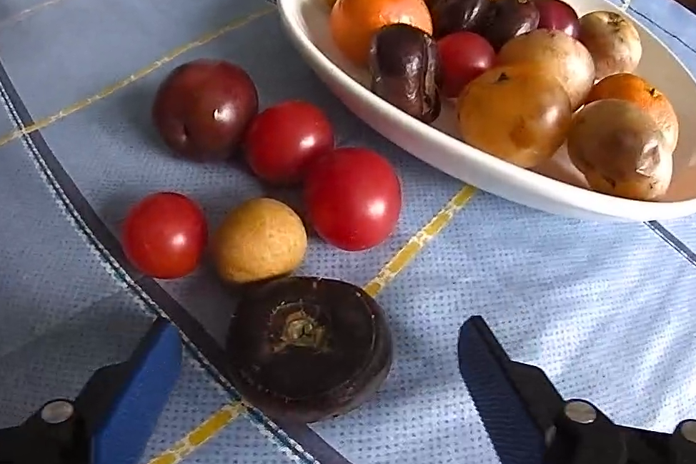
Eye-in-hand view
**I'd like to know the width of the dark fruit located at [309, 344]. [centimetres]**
4.0

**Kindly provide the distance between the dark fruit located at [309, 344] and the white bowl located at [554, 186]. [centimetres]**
8.4

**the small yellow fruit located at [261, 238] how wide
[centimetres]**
2.7

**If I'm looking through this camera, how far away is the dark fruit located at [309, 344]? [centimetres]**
10.4

